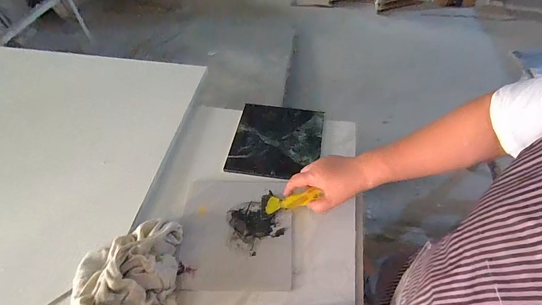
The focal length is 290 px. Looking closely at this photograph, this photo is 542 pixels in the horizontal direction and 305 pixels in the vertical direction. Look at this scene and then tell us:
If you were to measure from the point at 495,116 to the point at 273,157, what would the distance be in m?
0.390

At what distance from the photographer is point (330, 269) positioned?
487mm

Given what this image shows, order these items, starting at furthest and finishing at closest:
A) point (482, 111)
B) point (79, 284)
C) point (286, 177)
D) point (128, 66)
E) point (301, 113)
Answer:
point (128, 66) > point (301, 113) > point (286, 177) > point (79, 284) > point (482, 111)

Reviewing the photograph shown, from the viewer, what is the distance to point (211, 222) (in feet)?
1.778

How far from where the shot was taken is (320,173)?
1.560 ft

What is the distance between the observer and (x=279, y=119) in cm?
67.0

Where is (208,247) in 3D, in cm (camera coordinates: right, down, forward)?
(-10.6, 16.3, 51.4)

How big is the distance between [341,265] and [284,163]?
22.5cm

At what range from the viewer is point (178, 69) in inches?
30.92

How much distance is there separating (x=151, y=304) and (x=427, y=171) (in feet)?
1.480

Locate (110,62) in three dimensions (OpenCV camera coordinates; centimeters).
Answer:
(-40.8, -23.0, 78.3)

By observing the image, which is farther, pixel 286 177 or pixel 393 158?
pixel 286 177

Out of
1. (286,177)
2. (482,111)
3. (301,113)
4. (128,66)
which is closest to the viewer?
(482,111)

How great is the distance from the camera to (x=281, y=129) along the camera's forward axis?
65.4cm

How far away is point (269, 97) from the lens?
2499 mm

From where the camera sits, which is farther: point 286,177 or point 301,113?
point 301,113

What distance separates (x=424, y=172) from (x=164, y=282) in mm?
428

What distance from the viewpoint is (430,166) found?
0.420 m

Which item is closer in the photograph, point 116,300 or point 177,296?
point 116,300

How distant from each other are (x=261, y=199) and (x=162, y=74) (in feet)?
1.501

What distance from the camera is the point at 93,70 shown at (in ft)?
2.562

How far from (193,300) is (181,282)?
0.034 m

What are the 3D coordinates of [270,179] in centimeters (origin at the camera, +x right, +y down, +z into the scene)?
(0.0, 5.5, 58.7)
